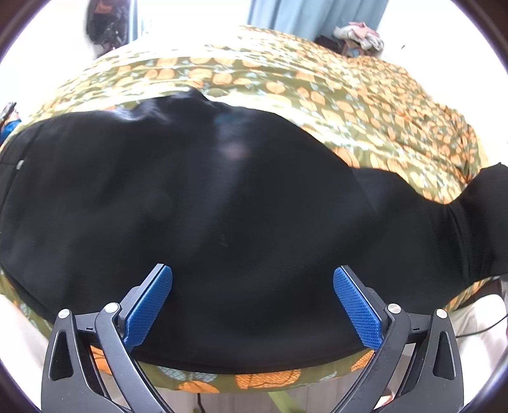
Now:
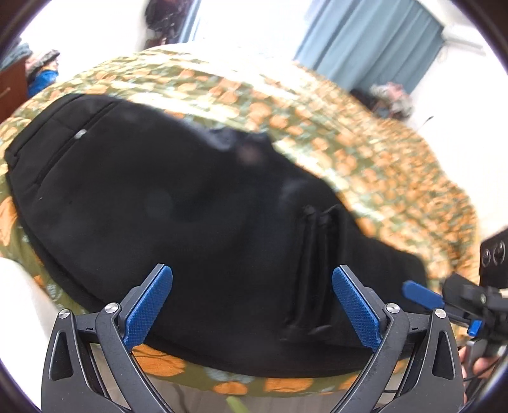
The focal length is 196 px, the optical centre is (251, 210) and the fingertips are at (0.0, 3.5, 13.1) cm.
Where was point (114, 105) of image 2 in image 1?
[42, 127]
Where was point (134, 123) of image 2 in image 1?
[57, 134]
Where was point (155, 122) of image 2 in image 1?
[73, 124]
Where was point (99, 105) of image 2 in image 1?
[32, 133]
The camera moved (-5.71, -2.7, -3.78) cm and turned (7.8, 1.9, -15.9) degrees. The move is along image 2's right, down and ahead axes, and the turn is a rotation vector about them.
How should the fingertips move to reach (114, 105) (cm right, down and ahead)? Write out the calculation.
In image 1: (42, 127)
Lens distortion: too large to triangulate
Depth ≈ 15.2 cm
Right of the camera ≈ -15.0 cm
Down from the camera ≈ -11.4 cm
Offset = (right, down, depth) − fingertips = (-15.0, -11.4, 15.2) − (0.0, 3.5, 13.1) = (-15.0, -14.9, 2.1) cm
Between the fingers? no
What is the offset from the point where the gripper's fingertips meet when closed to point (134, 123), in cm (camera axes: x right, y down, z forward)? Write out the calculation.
In image 1: (57, 134)
Lens distortion: too large to triangulate
Depth ≈ 15.6 cm
Right of the camera ≈ -11.6 cm
Down from the camera ≈ -8.7 cm
Offset = (right, down, depth) − fingertips = (-11.6, -8.7, 15.6) − (0.0, 3.5, 13.1) = (-11.6, -12.2, 2.5) cm
Between the fingers? no
